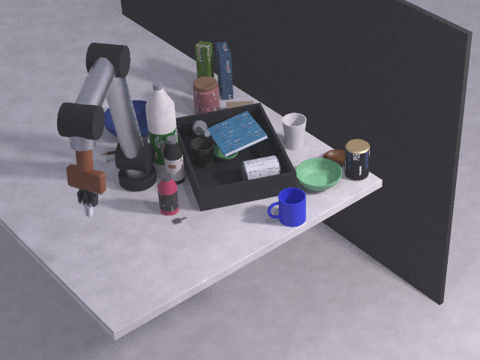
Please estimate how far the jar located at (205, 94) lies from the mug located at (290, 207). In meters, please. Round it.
0.6 m.

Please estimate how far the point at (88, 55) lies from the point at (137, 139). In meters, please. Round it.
0.4 m.

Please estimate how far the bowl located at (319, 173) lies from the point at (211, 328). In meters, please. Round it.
0.8 m.

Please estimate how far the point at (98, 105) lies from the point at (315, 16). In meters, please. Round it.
1.2 m.

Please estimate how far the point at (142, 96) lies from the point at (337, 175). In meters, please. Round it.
0.8 m.

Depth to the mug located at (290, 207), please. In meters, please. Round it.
2.9 m.

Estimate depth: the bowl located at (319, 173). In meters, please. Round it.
3.2 m.

